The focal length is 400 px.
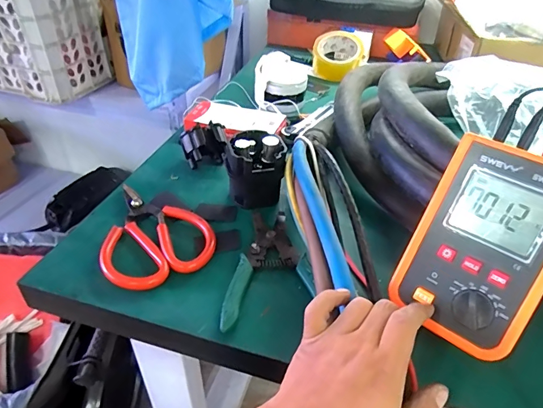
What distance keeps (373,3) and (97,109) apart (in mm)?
744

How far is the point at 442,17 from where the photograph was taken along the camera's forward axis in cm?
100.3

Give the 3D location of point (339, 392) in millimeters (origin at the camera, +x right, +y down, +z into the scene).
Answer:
(45, 125, 264)

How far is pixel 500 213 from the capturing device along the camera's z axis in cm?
30.4

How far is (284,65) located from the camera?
2.524 feet

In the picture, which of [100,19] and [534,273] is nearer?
[534,273]

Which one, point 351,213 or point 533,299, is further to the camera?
point 351,213

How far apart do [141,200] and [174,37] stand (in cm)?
39.5

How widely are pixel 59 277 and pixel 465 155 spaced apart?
398 mm

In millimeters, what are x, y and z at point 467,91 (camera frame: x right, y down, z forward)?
(295, -169, 598)

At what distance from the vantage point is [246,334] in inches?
13.62

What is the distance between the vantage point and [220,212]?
0.478 metres

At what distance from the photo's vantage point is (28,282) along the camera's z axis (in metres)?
0.388

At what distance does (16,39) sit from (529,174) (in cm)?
101.8

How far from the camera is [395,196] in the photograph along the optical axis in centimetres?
43.3

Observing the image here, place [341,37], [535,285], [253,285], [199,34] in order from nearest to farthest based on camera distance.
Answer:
1. [535,285]
2. [253,285]
3. [199,34]
4. [341,37]

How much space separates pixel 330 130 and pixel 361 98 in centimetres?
12.6

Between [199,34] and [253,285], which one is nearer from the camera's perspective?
[253,285]

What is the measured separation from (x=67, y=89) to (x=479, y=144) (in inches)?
37.35

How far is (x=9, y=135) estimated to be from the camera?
5.935 feet

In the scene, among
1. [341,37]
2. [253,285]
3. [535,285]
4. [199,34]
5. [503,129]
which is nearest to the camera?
[535,285]

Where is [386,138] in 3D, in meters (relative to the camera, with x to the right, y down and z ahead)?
(0.135, -0.078, 0.469)

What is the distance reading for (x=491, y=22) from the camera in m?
0.824
